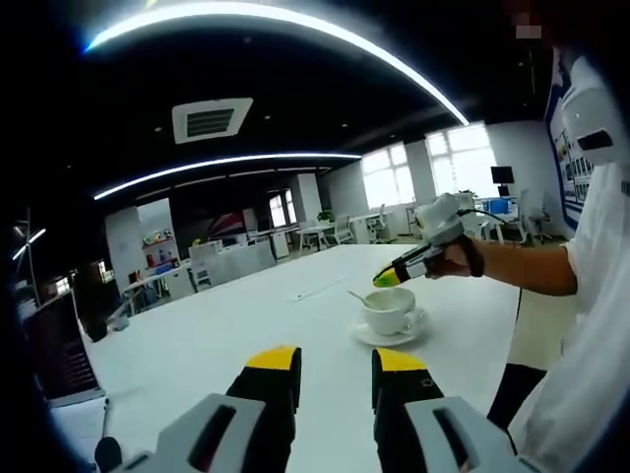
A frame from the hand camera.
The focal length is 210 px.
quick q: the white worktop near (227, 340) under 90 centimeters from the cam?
Yes.
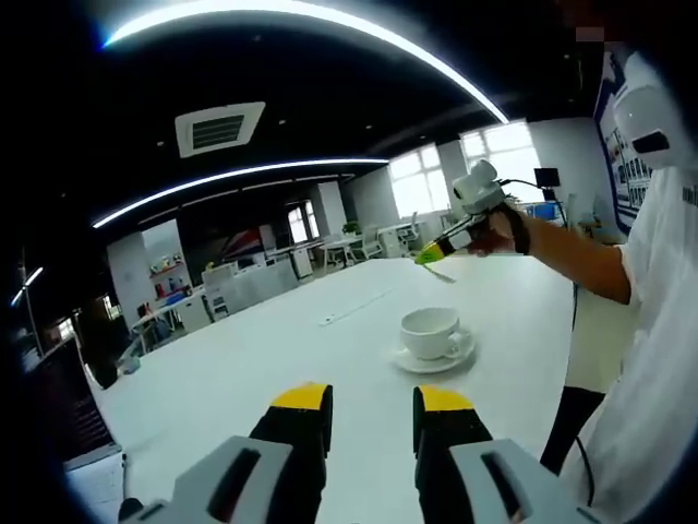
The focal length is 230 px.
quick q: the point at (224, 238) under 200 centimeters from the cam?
No.
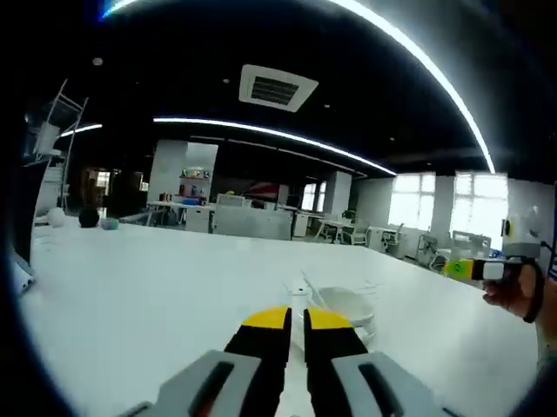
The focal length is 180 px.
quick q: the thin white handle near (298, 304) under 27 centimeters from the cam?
No.
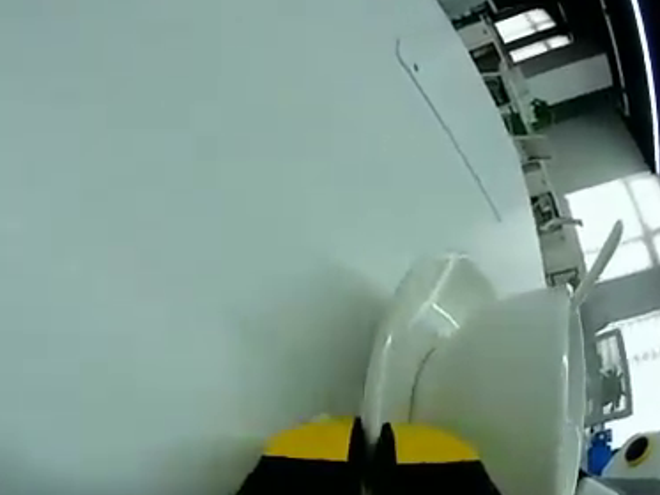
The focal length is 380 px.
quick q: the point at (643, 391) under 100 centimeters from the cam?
No.
